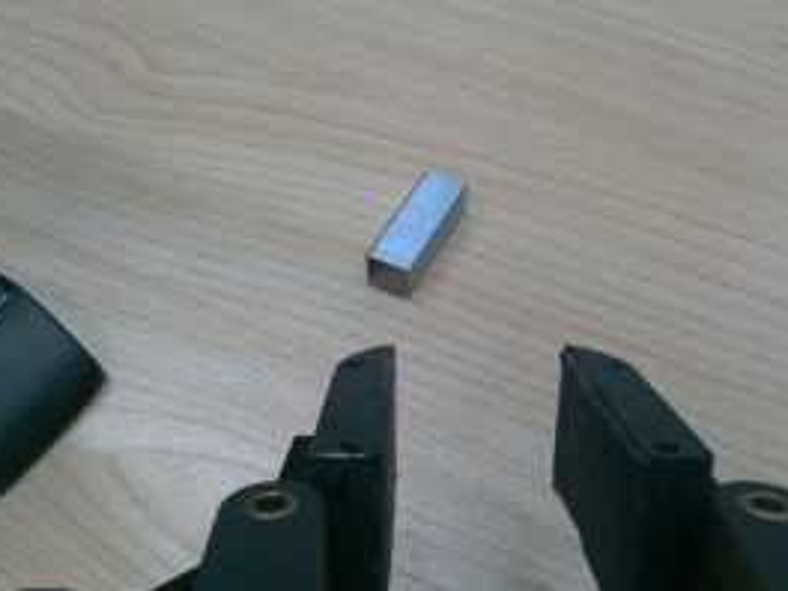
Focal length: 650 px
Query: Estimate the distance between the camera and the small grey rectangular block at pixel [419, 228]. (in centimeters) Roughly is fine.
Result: ~17 cm
